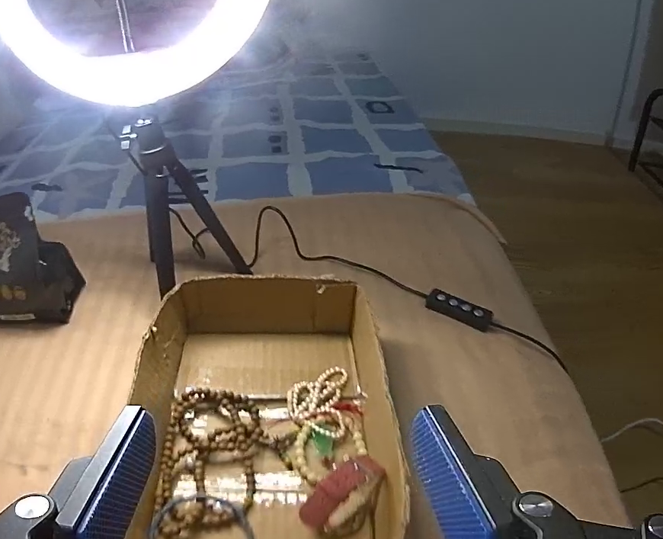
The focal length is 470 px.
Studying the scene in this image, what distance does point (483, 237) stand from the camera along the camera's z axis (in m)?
0.58

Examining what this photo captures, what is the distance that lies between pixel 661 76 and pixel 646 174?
495 mm

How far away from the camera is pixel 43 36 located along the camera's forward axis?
0.30 m

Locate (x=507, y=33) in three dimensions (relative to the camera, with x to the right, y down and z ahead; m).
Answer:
(0.679, -0.884, 1.516)

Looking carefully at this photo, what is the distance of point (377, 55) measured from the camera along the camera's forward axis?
1553mm

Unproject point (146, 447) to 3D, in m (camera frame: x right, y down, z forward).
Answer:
(-0.044, 0.043, 0.101)

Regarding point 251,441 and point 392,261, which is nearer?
point 251,441

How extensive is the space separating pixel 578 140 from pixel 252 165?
64.95 inches

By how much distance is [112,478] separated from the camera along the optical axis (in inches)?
3.14

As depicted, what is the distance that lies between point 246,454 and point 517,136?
180.8cm

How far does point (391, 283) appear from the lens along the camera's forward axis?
0.50m

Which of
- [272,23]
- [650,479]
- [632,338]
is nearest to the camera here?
[650,479]

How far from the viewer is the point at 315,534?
278 millimetres

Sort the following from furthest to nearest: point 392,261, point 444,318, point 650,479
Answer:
1. point 650,479
2. point 392,261
3. point 444,318

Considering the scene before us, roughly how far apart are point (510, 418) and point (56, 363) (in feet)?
1.37

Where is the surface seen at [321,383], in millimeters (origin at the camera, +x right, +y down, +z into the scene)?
(-8, 92, 374)

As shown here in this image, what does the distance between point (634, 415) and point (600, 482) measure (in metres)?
0.55

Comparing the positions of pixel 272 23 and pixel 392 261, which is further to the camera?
pixel 272 23

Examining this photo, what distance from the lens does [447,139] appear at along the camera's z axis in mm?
1678

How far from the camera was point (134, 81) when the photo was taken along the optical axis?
33.3 cm

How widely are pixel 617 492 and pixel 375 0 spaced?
5.167ft

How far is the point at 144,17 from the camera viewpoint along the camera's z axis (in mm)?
305

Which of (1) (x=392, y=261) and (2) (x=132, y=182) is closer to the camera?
(1) (x=392, y=261)
